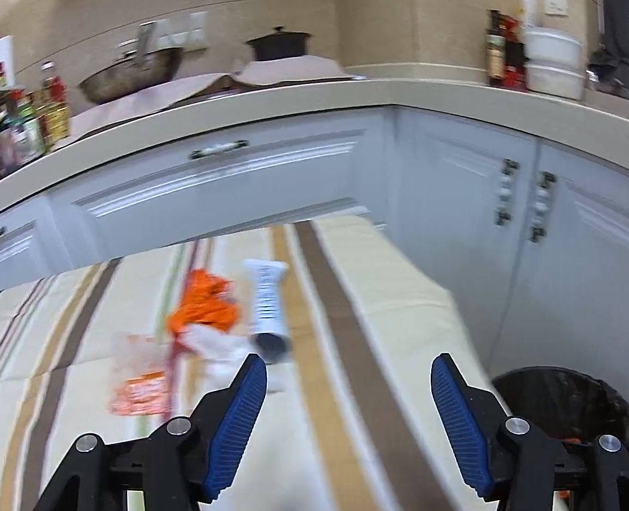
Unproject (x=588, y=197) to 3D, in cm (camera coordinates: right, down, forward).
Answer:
(37.3, -8.9, 34.3)

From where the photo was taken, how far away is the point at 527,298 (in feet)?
1.653

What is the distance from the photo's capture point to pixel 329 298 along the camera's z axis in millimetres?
305

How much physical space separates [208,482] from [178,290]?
312 mm

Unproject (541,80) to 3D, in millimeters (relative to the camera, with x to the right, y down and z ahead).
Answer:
(583, -486, 652)

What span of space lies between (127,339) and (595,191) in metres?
0.549

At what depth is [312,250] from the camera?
0.388 m

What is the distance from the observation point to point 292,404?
0.209m

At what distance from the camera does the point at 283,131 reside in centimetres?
66.8

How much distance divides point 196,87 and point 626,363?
36.13 inches

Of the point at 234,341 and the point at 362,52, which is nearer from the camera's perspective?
the point at 234,341

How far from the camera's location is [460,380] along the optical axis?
91 mm

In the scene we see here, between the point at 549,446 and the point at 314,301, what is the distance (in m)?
0.253

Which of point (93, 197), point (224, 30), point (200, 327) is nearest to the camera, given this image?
point (200, 327)

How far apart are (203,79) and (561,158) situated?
2.243 ft

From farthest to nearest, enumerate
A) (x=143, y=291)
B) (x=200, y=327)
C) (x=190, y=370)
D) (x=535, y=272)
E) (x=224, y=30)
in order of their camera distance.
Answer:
(x=224, y=30), (x=535, y=272), (x=143, y=291), (x=190, y=370), (x=200, y=327)

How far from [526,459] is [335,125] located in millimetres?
727

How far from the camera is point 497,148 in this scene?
485 millimetres

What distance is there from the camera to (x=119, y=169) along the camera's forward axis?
0.574 meters

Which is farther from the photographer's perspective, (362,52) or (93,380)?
(362,52)

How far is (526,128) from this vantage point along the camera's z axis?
1.293 ft

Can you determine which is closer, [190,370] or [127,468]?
[127,468]

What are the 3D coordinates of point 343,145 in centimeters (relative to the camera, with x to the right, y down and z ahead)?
(6.1, -25.0, 73.4)
